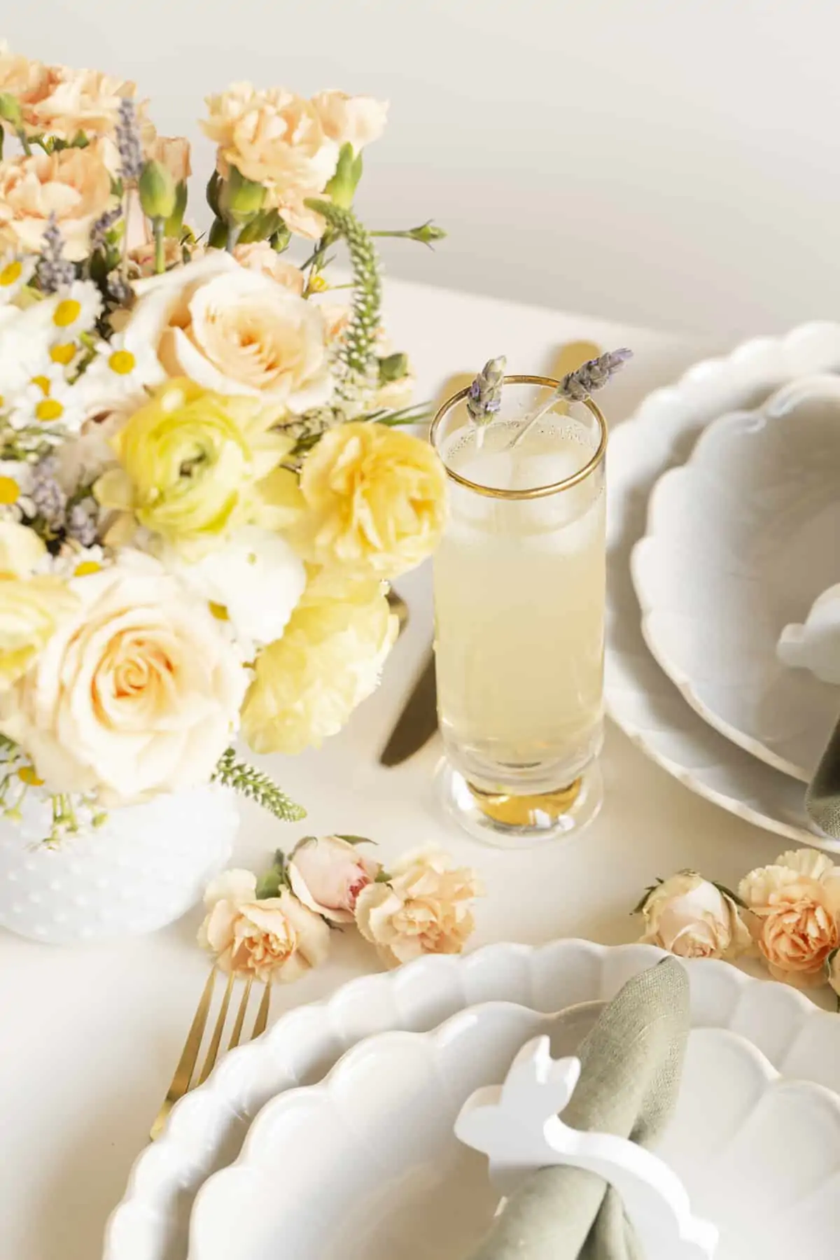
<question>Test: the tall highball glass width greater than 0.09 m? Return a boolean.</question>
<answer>False</answer>
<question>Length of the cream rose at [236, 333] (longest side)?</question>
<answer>0.062 m.</answer>
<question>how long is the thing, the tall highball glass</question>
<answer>0.164 m.</answer>
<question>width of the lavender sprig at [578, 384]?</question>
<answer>0.010 m.</answer>
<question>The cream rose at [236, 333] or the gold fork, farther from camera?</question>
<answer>The gold fork.</answer>
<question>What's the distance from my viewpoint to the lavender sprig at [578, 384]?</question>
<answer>0.711 m.</answer>
